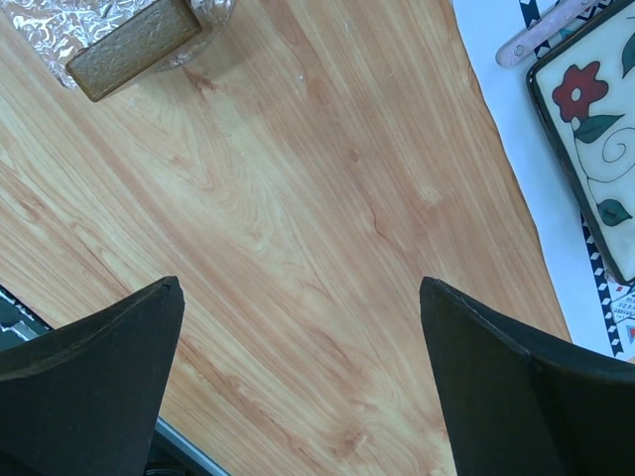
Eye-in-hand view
Prompt: What's the z-distance of the surface at (x=144, y=353) from the camera? Reply in plain English.
Response: About 0.111 m from the camera.

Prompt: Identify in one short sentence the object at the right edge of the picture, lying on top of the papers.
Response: It is a tile-like piece with a dark border, decorated with a red flower and green leaves.

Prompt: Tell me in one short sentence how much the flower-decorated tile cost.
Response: I can't tell what the tile cost from the photo.

Prompt: Say which is more distant from the camera: the surface at (x=150, y=131) or the surface at (x=317, y=238). Reply in plain English.
Response: The surface at (x=317, y=238) is the farther one.

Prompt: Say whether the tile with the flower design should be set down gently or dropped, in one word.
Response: Gently

Prompt: What's the distance from my viewpoint to the pink handle at (x=545, y=30)? Reply in plain English.
Response: 0.271 m.

